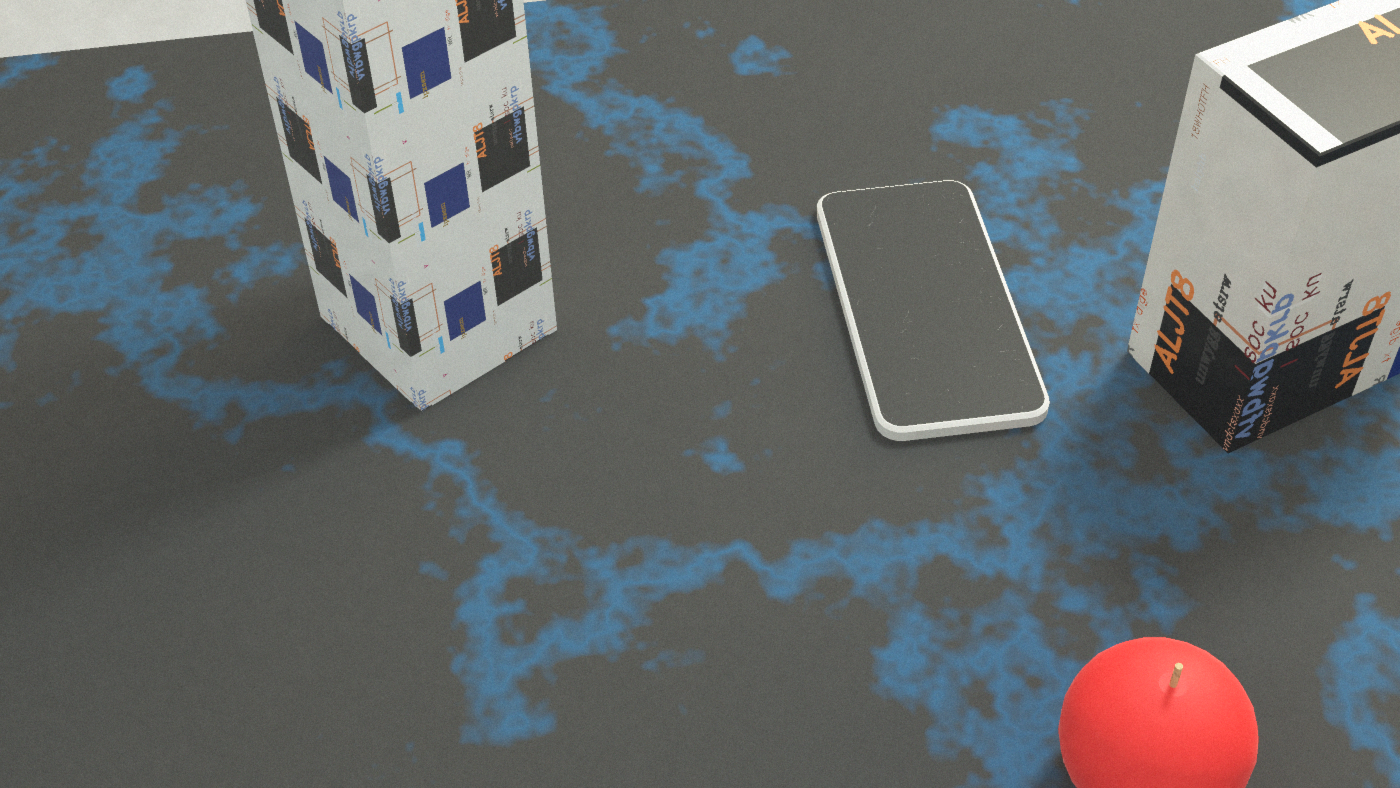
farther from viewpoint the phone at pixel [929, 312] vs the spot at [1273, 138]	phone at pixel [929, 312]
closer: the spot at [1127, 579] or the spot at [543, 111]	spot at [1127, 579]
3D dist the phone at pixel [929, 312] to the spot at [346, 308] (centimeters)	24.0
